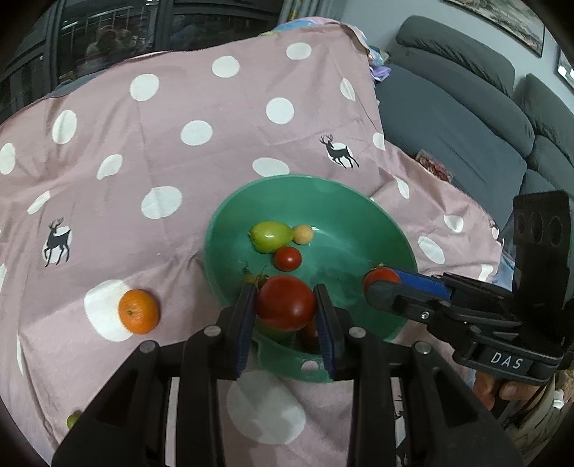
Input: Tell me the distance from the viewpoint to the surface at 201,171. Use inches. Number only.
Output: 14
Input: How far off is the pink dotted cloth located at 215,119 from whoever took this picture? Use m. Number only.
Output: 0.42
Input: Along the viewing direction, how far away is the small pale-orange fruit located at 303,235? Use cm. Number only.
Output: 28
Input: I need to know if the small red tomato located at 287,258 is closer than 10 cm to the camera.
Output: nope
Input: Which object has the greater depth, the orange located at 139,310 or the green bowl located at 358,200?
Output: green bowl
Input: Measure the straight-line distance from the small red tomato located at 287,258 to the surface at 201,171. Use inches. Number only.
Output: 9
